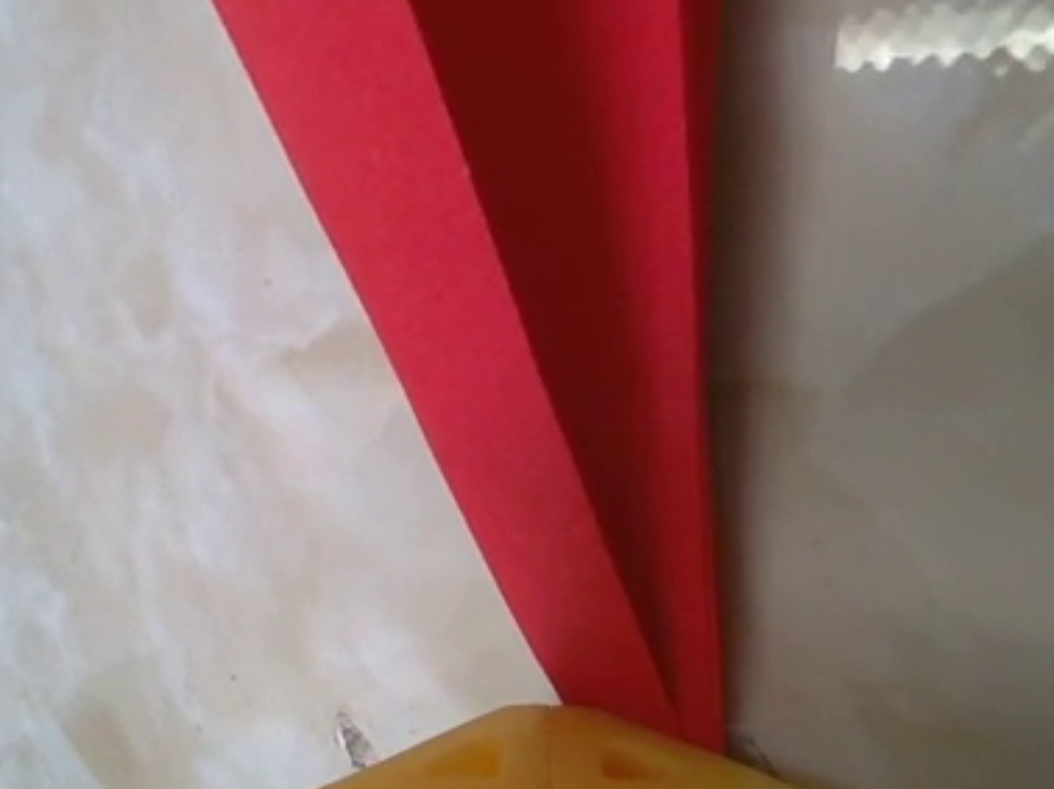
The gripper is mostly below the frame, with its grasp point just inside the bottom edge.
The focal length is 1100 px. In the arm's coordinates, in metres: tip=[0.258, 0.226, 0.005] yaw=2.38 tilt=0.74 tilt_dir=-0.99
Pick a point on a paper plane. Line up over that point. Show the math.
Paper plane: pixel (503, 87)
Spot straight below the gripper: (563, 763)
Error right in the image ≈ 0.006 m (measured parallel to the ground, though from here the point appears left of the landing spot)
Error up in the image ≈ 0.057 m
Image right, in the arm's axes = (cos(yaw), sin(yaw)) = (cos(2.38), sin(2.38)) = (-0.724, 0.690)
Image up, in the arm's axes = (-sin(yaw), cos(yaw)) = (-0.690, -0.724)
Move = error right × image right + error up × image up = 0.006 × (-0.724, 0.690) + 0.057 × (-0.690, -0.724) = (-0.044, -0.037) m
Goal = tip + move = (0.258, 0.226) + (-0.044, -0.037) = (0.214, 0.189) m
Distance to move = √((-0.044)² + (-0.037)²) = 0.057 m
Lined up before the move (within 0.02 m)? 0.057 ≥ 0.02, so no
